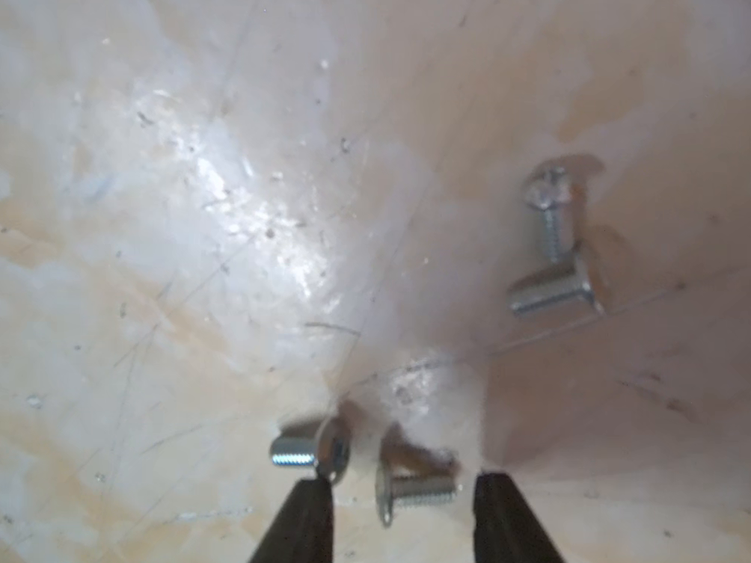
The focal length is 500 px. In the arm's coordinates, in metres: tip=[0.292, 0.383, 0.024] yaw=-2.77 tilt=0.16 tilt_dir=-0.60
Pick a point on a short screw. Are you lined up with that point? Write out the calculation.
Short screw: at (549, 192)
Spot straight below the gripper: (402, 466)
Gap right in the image ≈ 0.024 m
Gap up in the image ≈ 0.058 m
Image right, in the arm's axes = (cos(yaw), sin(yaw)) = (cos(-2.77), sin(-2.77)) = (-0.932, -0.363)
Image up, in the arm's axes = (-sin(yaw), cos(yaw)) = (0.363, -0.932)
Move = gap right * image right + gap up * image up = 0.024 * (-0.932, -0.363) + 0.058 * (0.363, -0.932) = (-0.001, -0.063) m
New position = tip + move = (0.292, 0.383) + (-0.001, -0.063) = (0.291, 0.320) m
Distance to move = sqrt((-0.001)^2 + (-0.063)^2) = 0.063 m
Lined up (within 0.02 m)? 0.063 >= 0.02, so no
